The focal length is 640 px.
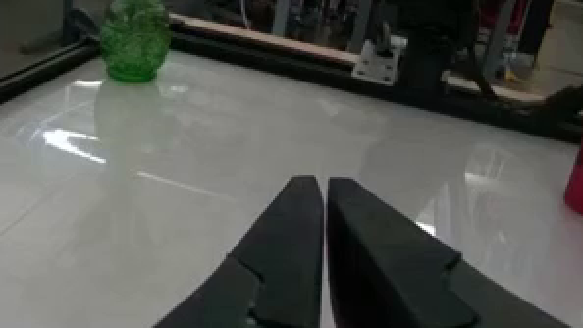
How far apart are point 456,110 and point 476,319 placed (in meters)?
0.710

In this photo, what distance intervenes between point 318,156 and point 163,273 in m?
0.229

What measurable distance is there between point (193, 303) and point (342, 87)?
70.9 centimetres

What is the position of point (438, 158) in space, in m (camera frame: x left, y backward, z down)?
(-0.142, -0.626, -0.007)

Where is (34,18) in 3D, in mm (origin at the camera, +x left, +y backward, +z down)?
(1472, -3518, -829)

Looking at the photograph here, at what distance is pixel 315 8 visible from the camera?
381.9cm

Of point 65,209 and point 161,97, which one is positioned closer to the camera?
point 65,209

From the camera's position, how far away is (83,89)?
62.2cm

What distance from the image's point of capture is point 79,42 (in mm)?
708

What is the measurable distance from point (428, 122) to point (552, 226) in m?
0.213

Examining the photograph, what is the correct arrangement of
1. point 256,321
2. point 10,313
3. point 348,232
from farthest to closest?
point 10,313 → point 348,232 → point 256,321

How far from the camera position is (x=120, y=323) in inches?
13.64

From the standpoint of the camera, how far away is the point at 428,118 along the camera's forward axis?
28.47 inches

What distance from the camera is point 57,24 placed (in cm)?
352.5

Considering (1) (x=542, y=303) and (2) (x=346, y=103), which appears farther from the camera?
(2) (x=346, y=103)

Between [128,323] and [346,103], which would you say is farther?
[346,103]

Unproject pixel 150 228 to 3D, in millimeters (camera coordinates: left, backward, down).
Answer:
(95, -429, 43)

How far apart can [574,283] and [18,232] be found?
37.9 cm

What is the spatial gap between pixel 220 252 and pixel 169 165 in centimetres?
12.1

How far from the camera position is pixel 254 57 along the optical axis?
78.2 cm

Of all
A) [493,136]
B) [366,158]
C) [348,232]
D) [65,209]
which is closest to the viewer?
[348,232]

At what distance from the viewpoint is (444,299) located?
67 millimetres

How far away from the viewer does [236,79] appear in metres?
0.734
